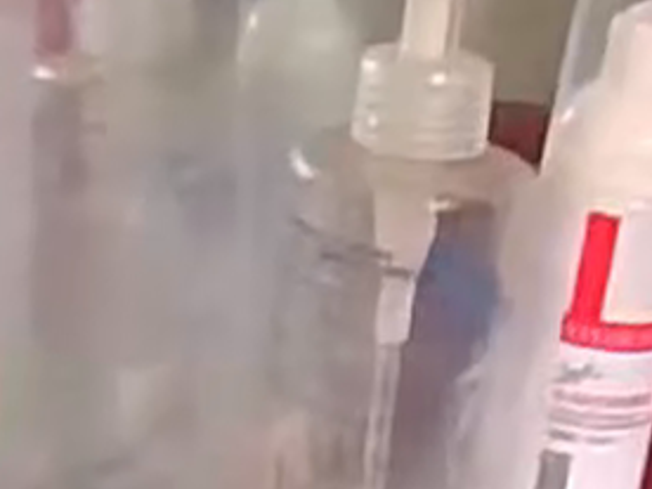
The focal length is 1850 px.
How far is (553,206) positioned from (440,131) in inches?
1.76

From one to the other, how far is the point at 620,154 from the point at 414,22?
0.060 m

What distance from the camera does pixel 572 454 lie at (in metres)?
0.417

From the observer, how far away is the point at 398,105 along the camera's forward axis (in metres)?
0.373

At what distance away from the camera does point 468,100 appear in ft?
1.229

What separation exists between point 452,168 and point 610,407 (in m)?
0.074

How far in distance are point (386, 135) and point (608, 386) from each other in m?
0.083

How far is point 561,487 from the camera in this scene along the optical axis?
0.422m

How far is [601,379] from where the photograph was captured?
0.413 meters

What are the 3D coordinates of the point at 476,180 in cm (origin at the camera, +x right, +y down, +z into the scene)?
(3.1, -1.3, 38.5)

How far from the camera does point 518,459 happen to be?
421 mm

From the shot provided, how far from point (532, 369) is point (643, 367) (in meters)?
0.025

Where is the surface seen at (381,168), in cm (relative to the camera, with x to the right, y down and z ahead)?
(1.1, -1.5, 37.8)

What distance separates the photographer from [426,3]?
0.371 metres

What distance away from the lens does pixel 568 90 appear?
1.343 ft

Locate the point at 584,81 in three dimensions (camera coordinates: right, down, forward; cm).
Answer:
(5.6, -3.5, 40.7)

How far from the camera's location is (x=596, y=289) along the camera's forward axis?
1.337ft

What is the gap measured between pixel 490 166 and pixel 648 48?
0.045 m
